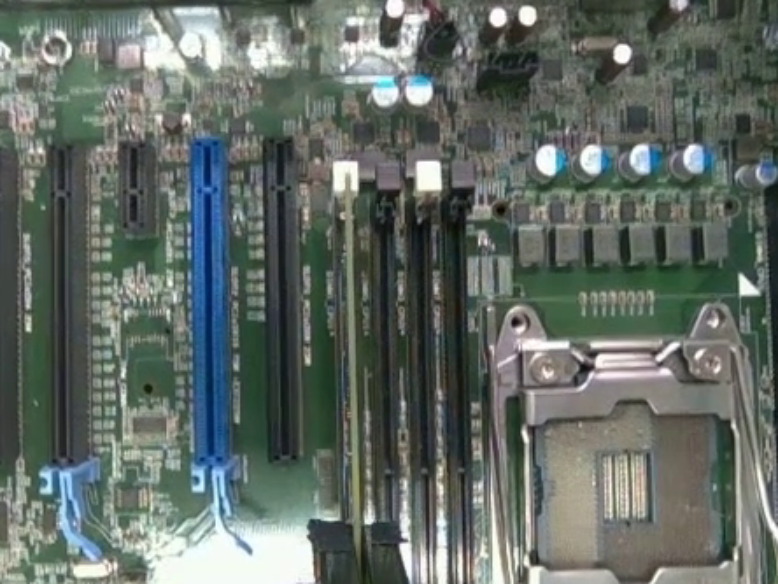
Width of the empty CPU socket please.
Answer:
5 centimeters
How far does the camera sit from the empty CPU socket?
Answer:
19 centimeters
